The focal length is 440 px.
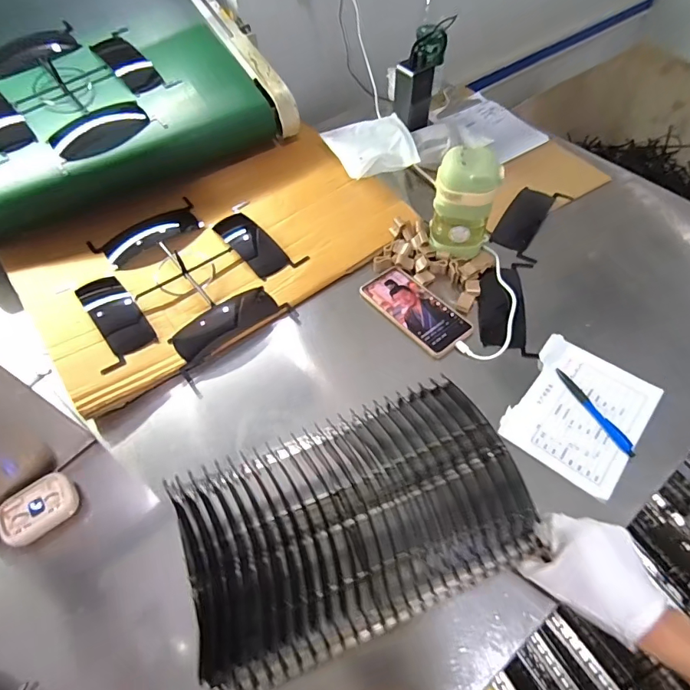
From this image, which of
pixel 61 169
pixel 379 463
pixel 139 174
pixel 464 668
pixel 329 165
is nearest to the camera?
pixel 464 668

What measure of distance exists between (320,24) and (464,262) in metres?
0.716

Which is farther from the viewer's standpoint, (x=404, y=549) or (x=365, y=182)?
(x=365, y=182)

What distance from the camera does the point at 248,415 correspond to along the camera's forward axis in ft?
1.836

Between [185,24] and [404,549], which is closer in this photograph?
[404,549]

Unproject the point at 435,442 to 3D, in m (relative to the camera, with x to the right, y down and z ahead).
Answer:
(0.104, 0.112, 0.505)

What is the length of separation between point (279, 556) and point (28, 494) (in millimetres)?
289

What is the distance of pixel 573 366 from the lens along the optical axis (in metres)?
0.569

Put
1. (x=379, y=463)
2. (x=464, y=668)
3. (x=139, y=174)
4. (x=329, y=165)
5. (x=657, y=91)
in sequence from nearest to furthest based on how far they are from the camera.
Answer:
(x=464, y=668) < (x=379, y=463) < (x=139, y=174) < (x=329, y=165) < (x=657, y=91)

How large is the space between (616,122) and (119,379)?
79.14 inches

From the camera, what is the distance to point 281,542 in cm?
45.9

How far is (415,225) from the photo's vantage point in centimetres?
70.4

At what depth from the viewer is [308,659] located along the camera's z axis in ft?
1.166

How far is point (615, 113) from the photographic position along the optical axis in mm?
1723

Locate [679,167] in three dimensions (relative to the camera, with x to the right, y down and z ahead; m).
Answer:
(1.213, -0.643, 1.602)

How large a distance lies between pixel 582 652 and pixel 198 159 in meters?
0.888

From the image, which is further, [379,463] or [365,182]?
[365,182]

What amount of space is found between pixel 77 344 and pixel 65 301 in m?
0.086

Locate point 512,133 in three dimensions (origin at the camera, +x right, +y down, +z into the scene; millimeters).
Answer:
(335, -423, 883)

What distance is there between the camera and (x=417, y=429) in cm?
51.7

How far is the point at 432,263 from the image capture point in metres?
0.669

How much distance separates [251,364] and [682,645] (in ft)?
1.706

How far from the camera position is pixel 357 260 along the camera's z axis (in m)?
0.693
